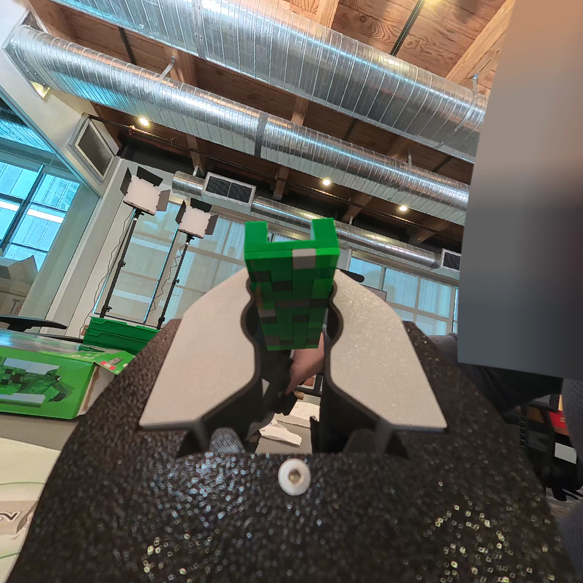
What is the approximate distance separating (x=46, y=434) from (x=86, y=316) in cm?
447.5

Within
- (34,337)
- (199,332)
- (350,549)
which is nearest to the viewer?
(350,549)

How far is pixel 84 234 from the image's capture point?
374.8cm

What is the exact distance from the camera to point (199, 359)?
7.8cm

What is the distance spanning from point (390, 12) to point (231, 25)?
1.24 metres

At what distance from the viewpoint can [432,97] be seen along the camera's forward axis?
200.3 centimetres

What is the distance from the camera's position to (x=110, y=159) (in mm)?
3814

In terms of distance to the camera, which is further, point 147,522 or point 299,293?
point 299,293

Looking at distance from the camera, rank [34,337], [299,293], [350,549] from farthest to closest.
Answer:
[34,337], [299,293], [350,549]

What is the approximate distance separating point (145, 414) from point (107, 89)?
338.9cm

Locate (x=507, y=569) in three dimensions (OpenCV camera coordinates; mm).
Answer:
(32, 41, 40)

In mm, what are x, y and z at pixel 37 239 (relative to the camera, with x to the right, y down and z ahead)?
(-3770, -770, 3997)

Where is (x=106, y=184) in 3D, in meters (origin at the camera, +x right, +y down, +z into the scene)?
(-2.702, -1.558, 3.929)

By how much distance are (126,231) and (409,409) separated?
4931 mm

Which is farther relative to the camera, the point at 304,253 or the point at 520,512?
the point at 304,253

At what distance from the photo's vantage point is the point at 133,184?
190.4cm

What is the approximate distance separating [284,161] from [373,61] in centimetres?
114.6

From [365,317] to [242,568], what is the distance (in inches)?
2.82

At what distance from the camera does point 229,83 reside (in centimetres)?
289.1

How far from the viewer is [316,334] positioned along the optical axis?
6.01 inches

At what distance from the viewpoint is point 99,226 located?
388.4 centimetres

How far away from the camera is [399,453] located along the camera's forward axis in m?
0.06

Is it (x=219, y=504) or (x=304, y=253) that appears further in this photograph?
(x=304, y=253)
